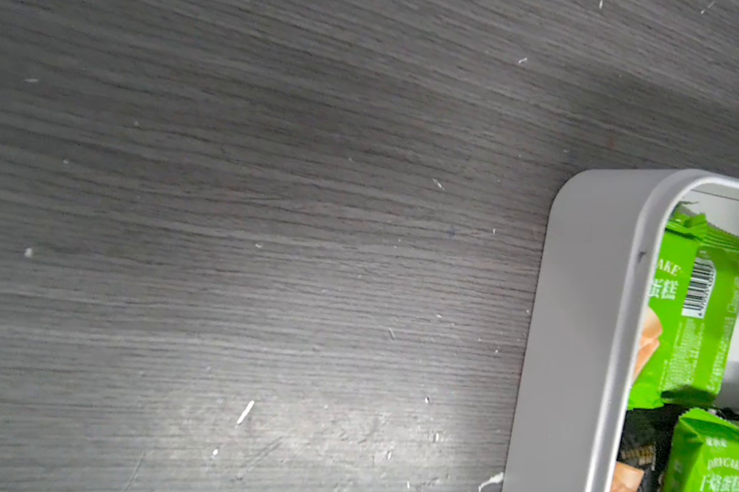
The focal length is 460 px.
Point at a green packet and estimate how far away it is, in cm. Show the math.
Pixel: (685, 288)
Edge pixels: (671, 401), (711, 224)
Apparent size = sqrt((711 - 671)^2 + (401 - 224)^2) = 181 px
Real size ≈ 7.7 cm
Depth = focal length * real size / apparent size = 460 * 7.7 / 181 = 19.6 cm
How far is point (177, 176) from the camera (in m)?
0.148
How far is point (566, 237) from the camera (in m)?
0.181
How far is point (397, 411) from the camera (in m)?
0.187
